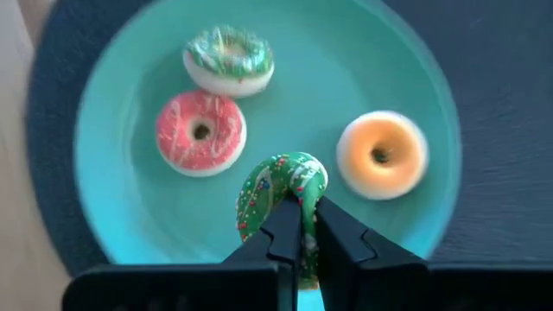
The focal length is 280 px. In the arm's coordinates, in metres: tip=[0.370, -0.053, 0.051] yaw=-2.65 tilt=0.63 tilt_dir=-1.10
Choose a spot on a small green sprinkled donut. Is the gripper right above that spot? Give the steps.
Small green sprinkled donut: at (281, 194)
Where the gripper would land: (299, 212)
Offset right in the image: about -0.010 m
Offset up in the image: about 0.002 m
Image right, in the arm's axes = (cos(yaw), sin(yaw)) = (cos(-2.65), sin(-2.65)) = (-0.882, -0.472)
Image up, in the arm's axes = (-sin(yaw), cos(yaw)) = (0.472, -0.882)
Move = offset right * image right + offset up * image up = -0.010 * (-0.882, -0.472) + 0.002 * (0.472, -0.882) = (0.010, 0.003) m
New position = tip + move = (0.370, -0.053) + (0.010, 0.003) = (0.380, -0.050) m
Length of the move = sqrt(0.010^2 + 0.003^2) = 0.010 m
Lined up (within 0.02 m)? 0.010 < 0.02, so yes
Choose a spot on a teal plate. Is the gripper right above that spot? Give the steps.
Teal plate: at (113, 112)
Where the gripper would land: (299, 212)
Offset right in the image: about -0.101 m
Offset up in the image: about 0.052 m
Image right, in the arm's axes = (cos(yaw), sin(yaw)) = (cos(-2.65), sin(-2.65)) = (-0.882, -0.472)
Image up, in the arm's axes = (-sin(yaw), cos(yaw)) = (0.472, -0.882)
Move = offset right * image right + offset up * image up = -0.101 * (-0.882, -0.472) + 0.052 * (0.472, -0.882) = (0.114, 0.002) m
New position = tip + move = (0.370, -0.053) + (0.114, 0.002) = (0.484, -0.051) m
Length of the move = sqrt(0.114^2 + 0.002^2) = 0.114 m
Lined up (within 0.02 m)? 0.114 >= 0.02, so no
